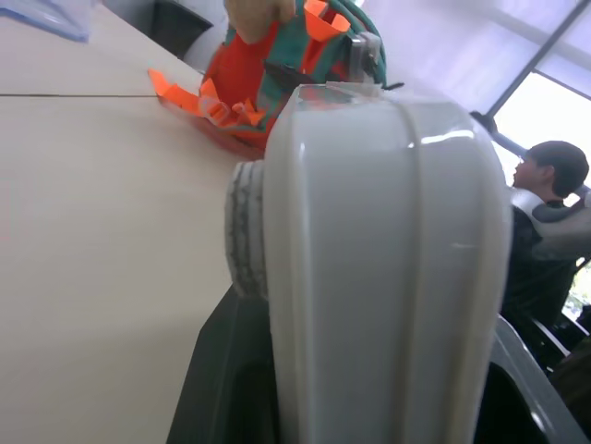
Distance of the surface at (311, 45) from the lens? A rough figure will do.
Somewhere near 40 centimeters.
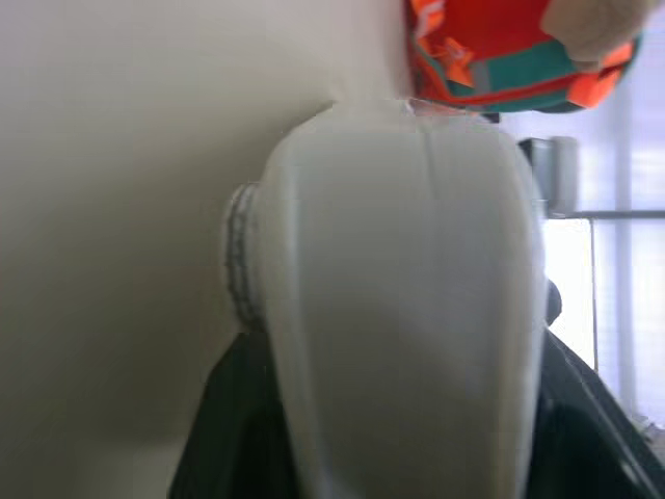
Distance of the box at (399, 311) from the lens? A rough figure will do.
Somewhere near 6 centimeters.
